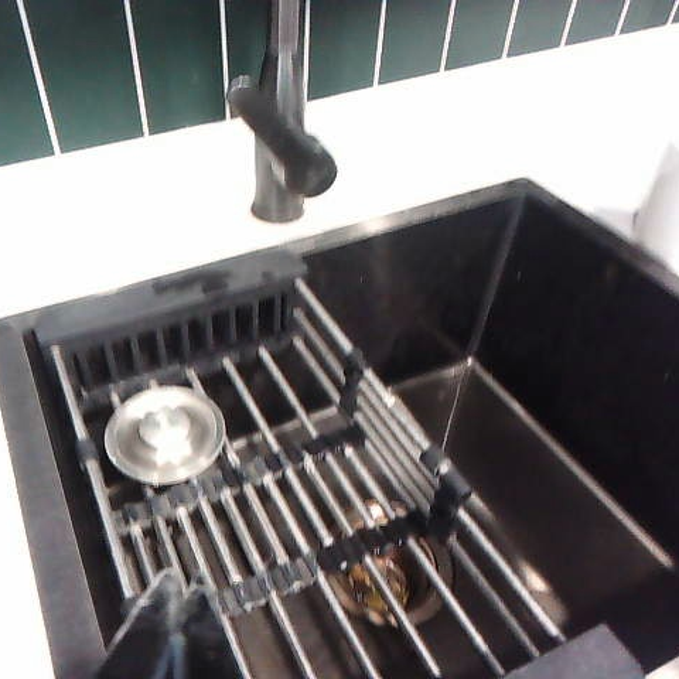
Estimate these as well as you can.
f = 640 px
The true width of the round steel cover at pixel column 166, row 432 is 0.086 m.
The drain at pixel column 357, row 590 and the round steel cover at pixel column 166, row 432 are 0.228 m apart.
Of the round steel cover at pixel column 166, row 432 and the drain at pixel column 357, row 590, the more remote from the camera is the drain.
